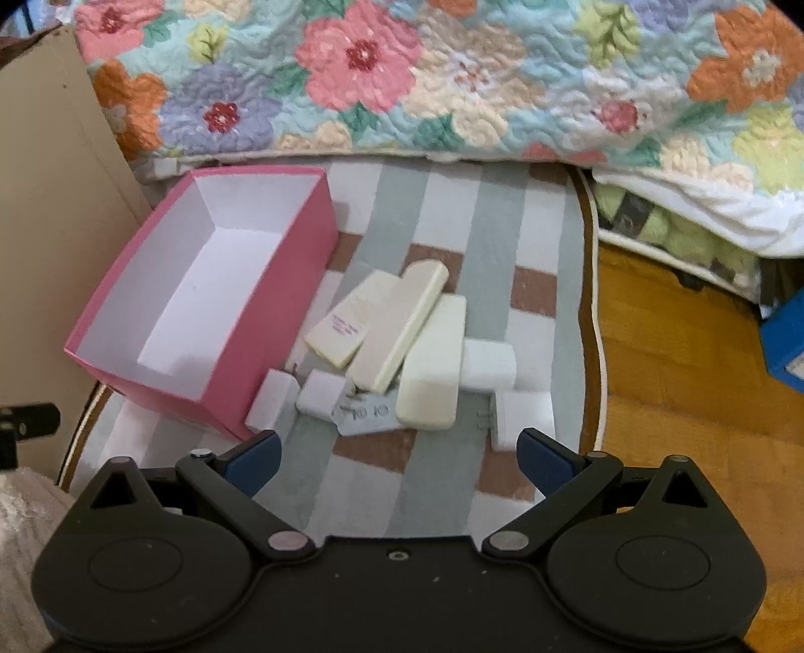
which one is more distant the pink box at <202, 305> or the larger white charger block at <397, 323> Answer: The pink box, by depth.
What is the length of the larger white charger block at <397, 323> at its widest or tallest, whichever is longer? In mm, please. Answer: Around 140 mm long.
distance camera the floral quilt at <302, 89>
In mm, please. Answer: 371 mm or so.
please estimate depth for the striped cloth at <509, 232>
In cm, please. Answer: About 44.0 cm from the camera.
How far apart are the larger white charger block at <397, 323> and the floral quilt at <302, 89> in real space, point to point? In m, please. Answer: roughly 0.320 m
